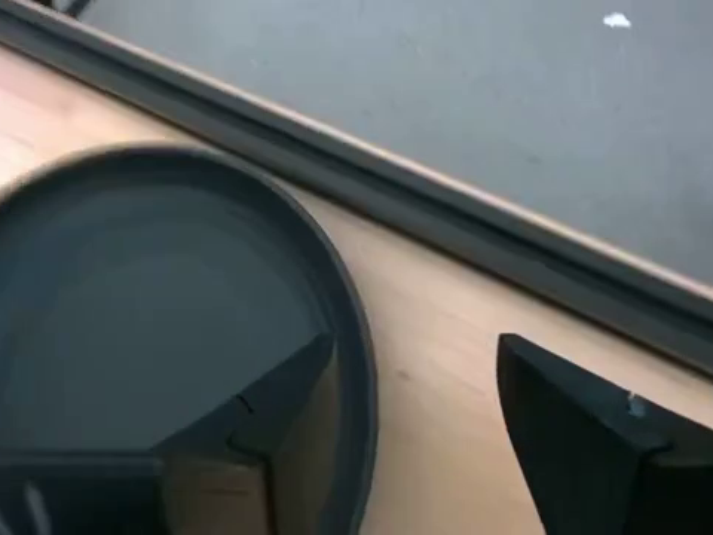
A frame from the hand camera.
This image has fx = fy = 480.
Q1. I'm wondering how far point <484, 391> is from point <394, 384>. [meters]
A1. Best guess: 0.032 m.

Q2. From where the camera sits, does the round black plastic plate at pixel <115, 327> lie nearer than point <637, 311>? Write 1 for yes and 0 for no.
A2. 0

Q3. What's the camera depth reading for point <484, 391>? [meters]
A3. It's roughly 0.165 m from the lens.

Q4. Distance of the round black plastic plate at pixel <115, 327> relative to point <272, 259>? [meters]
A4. About 0.071 m, straight-line.

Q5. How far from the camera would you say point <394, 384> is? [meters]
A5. I'd estimate 0.172 m.

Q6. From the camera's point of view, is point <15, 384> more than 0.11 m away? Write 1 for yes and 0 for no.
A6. 1

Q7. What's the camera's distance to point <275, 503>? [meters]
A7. Roughly 0.061 m.

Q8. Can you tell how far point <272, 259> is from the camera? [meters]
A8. The camera is 0.190 m from point <272, 259>.

